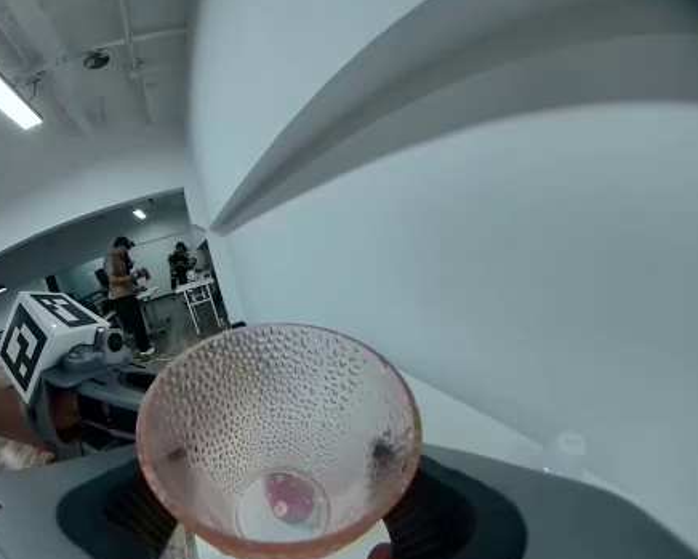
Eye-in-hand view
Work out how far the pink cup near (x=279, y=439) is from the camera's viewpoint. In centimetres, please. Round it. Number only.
9
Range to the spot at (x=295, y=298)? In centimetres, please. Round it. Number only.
136
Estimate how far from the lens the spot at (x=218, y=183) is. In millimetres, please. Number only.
1618
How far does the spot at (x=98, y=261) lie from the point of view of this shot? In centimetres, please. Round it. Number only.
355
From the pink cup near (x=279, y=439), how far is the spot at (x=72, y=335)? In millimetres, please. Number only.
191
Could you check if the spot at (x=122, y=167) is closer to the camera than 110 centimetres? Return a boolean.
False
